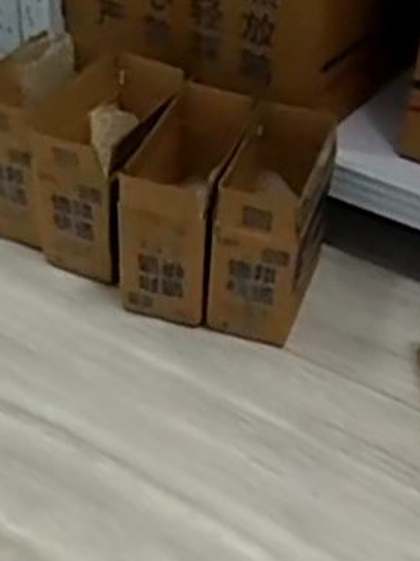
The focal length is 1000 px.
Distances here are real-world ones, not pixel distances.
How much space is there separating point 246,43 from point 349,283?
0.326 metres

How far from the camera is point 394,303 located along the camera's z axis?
1.240 m

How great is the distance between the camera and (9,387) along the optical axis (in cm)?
109.3

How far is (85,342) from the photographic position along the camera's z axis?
1169 millimetres

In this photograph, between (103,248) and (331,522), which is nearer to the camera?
(331,522)

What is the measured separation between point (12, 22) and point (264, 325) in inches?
24.25

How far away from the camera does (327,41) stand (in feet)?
3.910

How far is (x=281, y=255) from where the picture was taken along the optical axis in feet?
3.589

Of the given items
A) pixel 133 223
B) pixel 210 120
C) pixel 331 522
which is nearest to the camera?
pixel 331 522

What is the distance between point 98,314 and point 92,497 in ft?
0.927

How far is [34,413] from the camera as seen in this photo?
3.512 ft

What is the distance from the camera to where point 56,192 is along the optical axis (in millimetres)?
1194

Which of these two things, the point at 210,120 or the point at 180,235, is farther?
the point at 210,120

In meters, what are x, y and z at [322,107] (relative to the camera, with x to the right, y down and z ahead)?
(0.138, -0.210, 1.231)

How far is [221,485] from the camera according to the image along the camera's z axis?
0.995m

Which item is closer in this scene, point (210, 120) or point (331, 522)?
point (331, 522)

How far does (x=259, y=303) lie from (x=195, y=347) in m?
0.095

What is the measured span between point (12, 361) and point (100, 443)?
156 mm

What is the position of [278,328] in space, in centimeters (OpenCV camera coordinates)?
(7.9, 5.6, 114.5)

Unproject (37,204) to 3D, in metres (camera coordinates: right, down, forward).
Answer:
(-0.211, -0.092, 1.246)

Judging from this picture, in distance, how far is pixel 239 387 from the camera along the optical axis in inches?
43.73

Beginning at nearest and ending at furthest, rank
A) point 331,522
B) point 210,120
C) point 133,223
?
point 331,522
point 133,223
point 210,120

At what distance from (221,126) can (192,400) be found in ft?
1.216
